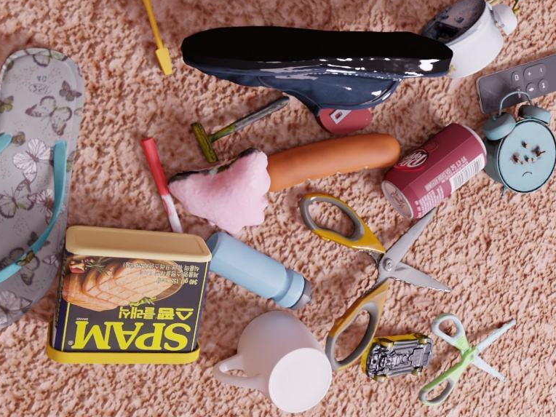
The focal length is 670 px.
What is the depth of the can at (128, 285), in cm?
62.2
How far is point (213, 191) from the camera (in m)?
0.636
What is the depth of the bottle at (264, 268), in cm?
69.6
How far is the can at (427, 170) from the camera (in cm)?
74.7
